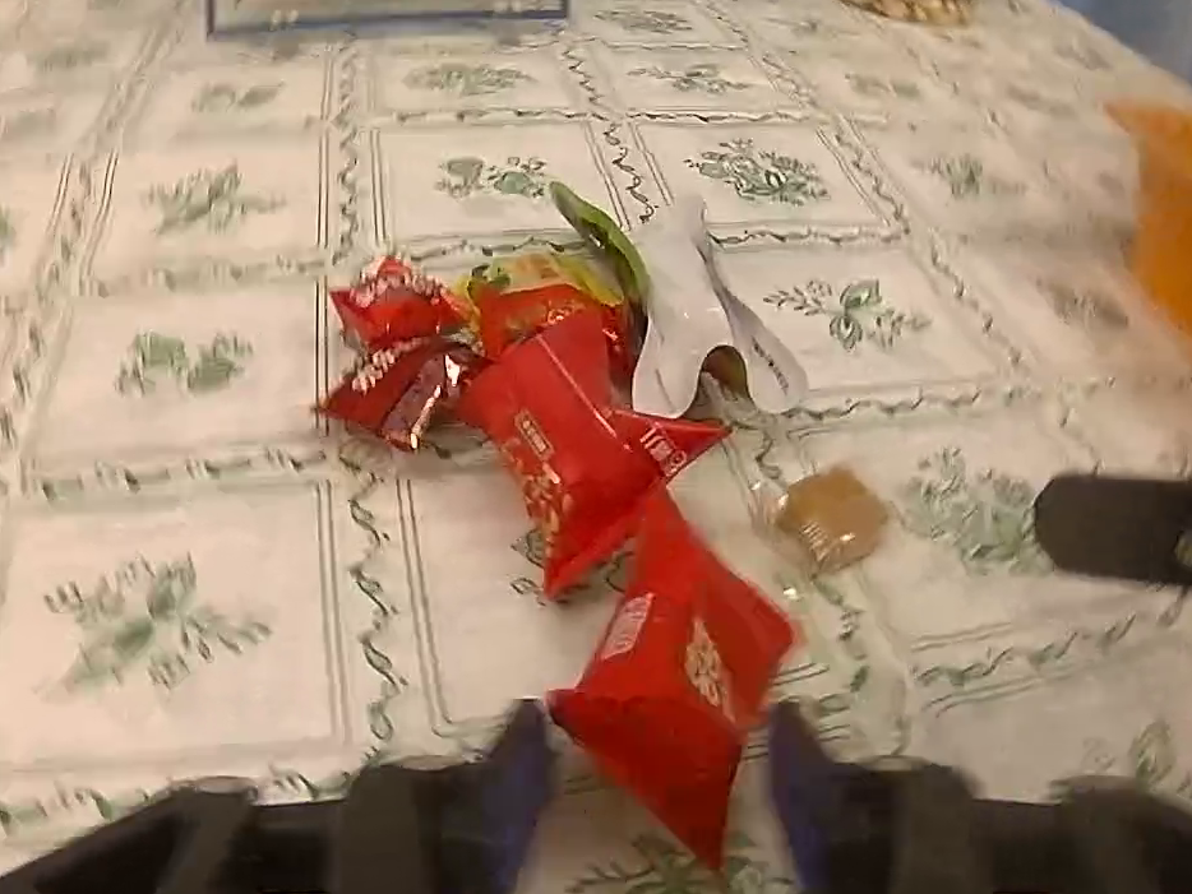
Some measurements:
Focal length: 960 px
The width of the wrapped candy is 25 millimetres.
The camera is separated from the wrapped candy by 221 millimetres.
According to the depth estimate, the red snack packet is 148 millimetres from the camera.
